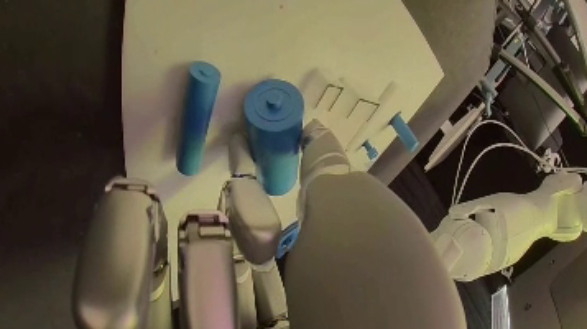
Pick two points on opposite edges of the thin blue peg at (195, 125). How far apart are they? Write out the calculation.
Physical size: about 5.0 cm
Opposite edges: (188, 175), (205, 63)
Apparent size = sqrt((205 - 188)^2 + (175 - 63)^2) = 113 px
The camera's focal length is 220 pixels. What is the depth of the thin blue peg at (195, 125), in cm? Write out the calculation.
Distance = focal length * physical size / apparent size = 220 * 5.0 / 113 = 9.7 cm
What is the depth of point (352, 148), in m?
0.259
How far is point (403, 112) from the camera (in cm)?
28.5
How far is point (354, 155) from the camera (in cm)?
27.6
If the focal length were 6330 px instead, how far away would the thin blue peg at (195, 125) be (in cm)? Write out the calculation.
Distance = focal length * physical size / apparent size = 6330 * 5.0 / 113 = 280.1 cm
